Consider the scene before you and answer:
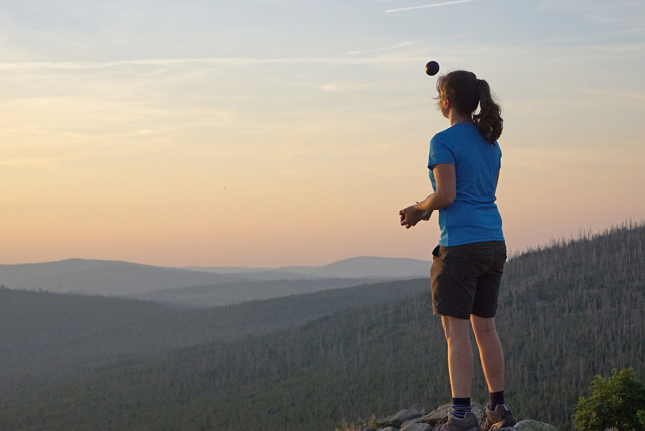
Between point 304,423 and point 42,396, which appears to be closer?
point 304,423

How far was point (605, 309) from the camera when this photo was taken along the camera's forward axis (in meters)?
14.3

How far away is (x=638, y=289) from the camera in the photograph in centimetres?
1520

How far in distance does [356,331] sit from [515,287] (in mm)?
5269

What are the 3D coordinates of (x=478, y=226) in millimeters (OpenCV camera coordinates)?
(1115, 75, 4656)

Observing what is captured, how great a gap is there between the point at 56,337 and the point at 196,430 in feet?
107

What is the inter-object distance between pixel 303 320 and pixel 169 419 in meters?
21.0

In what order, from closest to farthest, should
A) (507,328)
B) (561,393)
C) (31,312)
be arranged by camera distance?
(561,393) < (507,328) < (31,312)

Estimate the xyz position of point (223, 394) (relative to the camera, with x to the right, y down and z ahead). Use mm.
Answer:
(-2542, 4578, 16583)

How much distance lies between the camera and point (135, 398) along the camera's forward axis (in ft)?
58.4

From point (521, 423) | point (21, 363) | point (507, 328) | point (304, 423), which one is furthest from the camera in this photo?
point (21, 363)

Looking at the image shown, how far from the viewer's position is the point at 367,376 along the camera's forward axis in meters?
14.9

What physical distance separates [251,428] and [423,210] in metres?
8.96

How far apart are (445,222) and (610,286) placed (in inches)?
517

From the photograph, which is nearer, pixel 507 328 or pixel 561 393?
pixel 561 393

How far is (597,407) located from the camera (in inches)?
255

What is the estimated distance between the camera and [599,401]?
21.3ft

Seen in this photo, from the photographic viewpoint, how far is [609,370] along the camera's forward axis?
10.5 meters

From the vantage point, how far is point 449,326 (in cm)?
474

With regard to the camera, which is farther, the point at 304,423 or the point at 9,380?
the point at 9,380

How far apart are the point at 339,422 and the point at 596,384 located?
5.42 metres

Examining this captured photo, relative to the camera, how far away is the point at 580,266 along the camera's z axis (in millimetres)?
19222

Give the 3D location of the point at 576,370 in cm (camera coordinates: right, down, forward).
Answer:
(415, 254, 1074)
